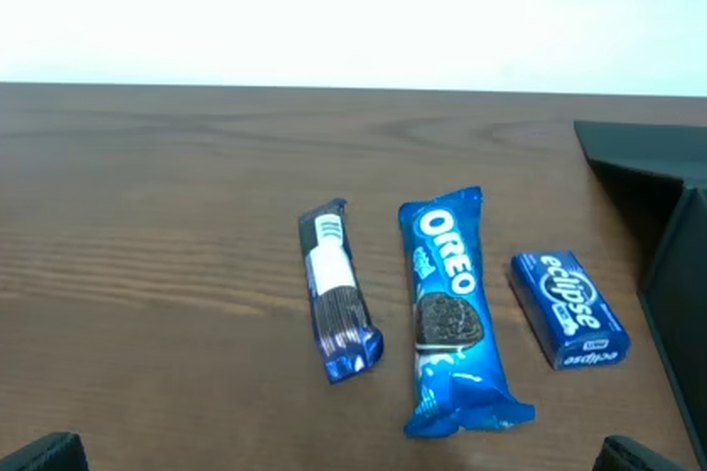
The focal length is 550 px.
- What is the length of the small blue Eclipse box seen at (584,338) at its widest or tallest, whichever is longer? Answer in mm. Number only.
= 76
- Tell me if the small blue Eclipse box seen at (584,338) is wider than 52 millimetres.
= no
